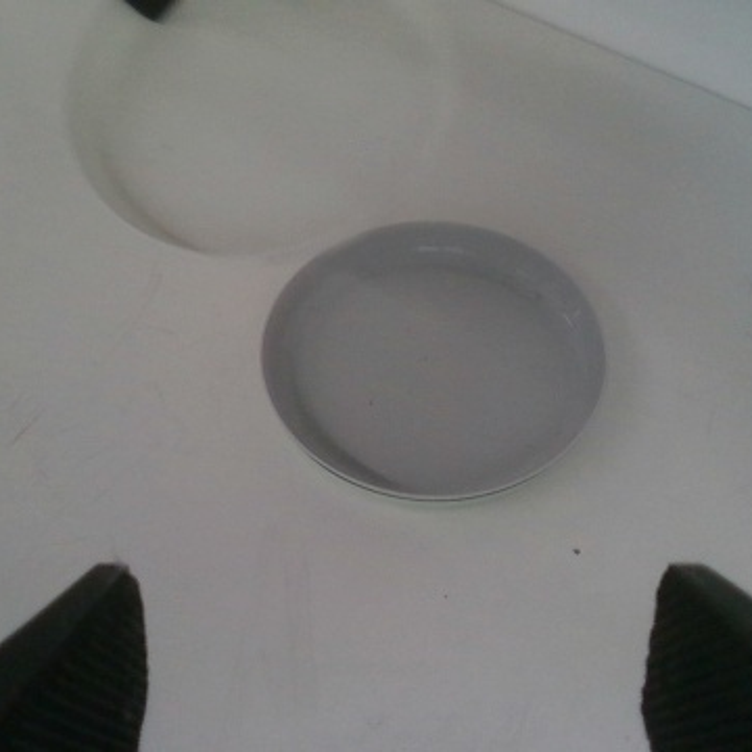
To move the blurred white bowl at pixel (245,145) toward the middle of the image, do I slide it left or right? Format: JSON

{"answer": "right"}

If the image is split into two equal columns numbered 0 and 1 from the right, which holds the blurred white bowl at pixel (245,145), column 0 or column 1? Format: JSON

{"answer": "column 1"}

